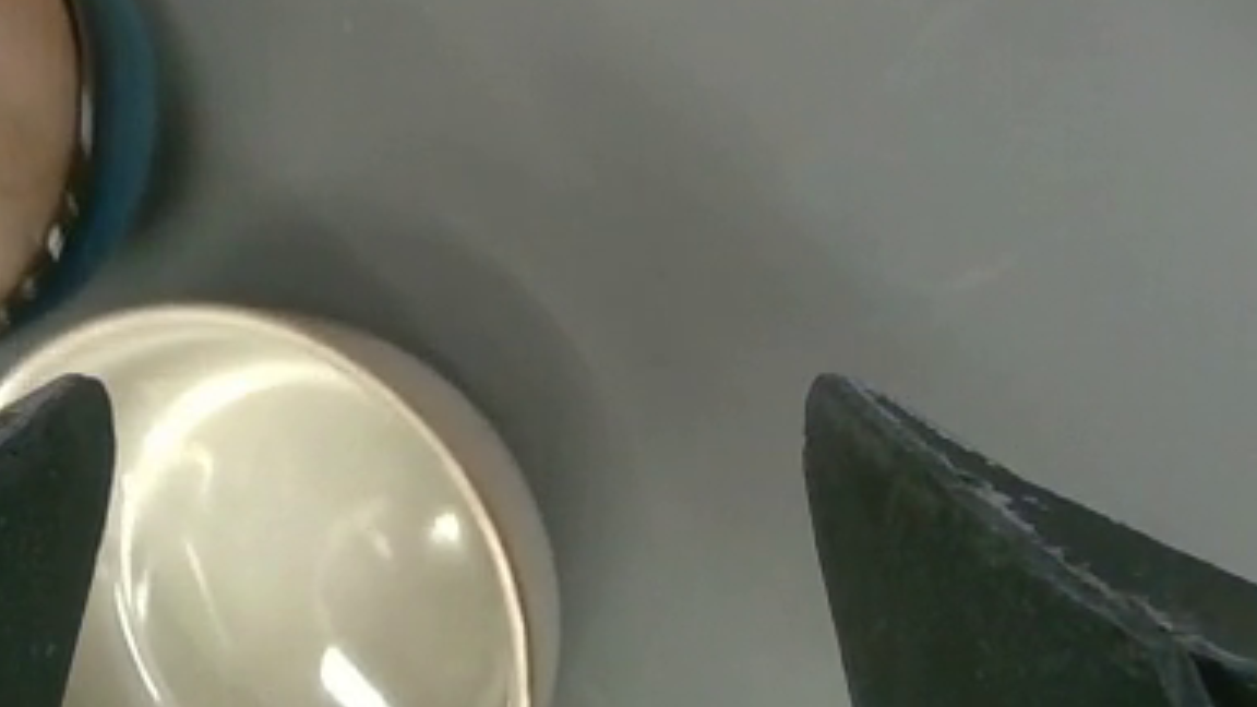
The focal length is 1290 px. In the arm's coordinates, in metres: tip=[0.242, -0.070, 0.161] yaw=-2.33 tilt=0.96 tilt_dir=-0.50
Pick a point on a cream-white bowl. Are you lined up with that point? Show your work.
Cream-white bowl: pixel (309, 688)
Spot straight below the gripper: (690, 340)
Gap right in the picture ≈ -0.096 m
Gap up in the picture ≈ -0.088 m
Picture right, in the arm's axes = (cos(yaw), sin(yaw)) = (cos(-2.33), sin(-2.33)) = (-0.688, -0.725)
Picture up, in the arm's axes = (-sin(yaw), cos(yaw)) = (0.725, -0.688)
Move = gap right × picture right + gap up × picture up = -0.096 × (-0.688, -0.725) + (-0.088) × (0.725, -0.688) = (0.002, 0.130) m
New position = tip + move = (0.242, -0.070) + (0.002, 0.130) = (0.244, 0.060) m
Length of the move = √(0.002² + 0.130²) = 0.130 m
Lined up (within 0.02 m)? 0.130 ≥ 0.02, so no
